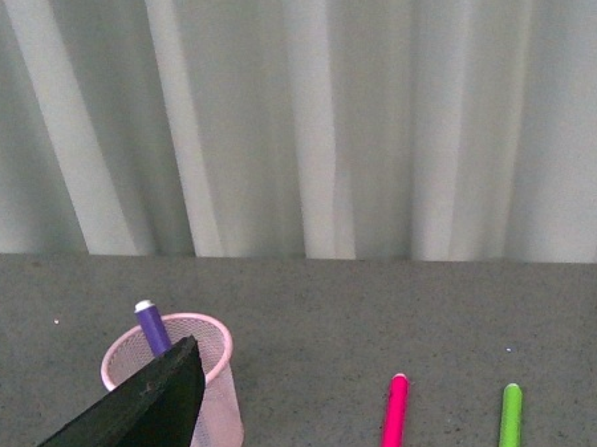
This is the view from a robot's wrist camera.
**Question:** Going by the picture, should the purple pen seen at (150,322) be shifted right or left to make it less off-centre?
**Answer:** Right.

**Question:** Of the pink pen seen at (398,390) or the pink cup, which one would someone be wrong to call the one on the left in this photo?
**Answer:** The pink pen.

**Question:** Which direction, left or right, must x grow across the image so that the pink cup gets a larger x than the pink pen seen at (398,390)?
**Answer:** Left.

